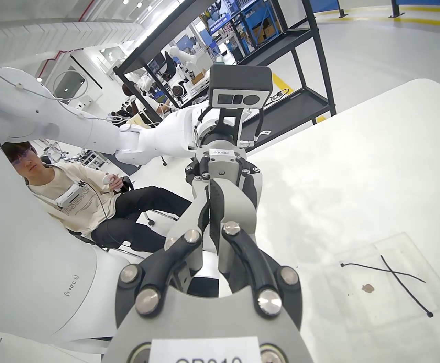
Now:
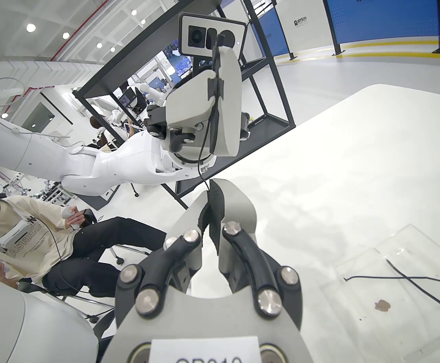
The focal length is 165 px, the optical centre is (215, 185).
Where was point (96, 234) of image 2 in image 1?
[134, 199]
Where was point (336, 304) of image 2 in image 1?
[332, 280]
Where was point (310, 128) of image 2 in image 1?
[344, 120]
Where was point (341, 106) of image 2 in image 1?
[381, 99]
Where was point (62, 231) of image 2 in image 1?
[105, 194]
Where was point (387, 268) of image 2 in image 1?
[379, 261]
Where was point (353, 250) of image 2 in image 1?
[355, 243]
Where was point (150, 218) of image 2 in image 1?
[177, 184]
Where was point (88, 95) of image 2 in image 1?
[126, 71]
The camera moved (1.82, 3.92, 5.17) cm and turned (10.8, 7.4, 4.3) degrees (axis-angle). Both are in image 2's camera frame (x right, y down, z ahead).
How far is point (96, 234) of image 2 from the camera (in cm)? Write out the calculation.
Same point in image 1: (134, 199)
Lens distortion: small
Corrected for the turn = (134, 199) rotated by (-10.8, -7.4, -4.3) degrees = (104, 241)
Disparity in x = 104 − 96 = 8 px, too small to triangulate
Depth ≈ 85.7 cm
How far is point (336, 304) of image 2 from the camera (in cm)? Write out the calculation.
Same point in image 1: (332, 280)
Lens distortion: too large to triangulate
Depth ≈ 17.6 cm
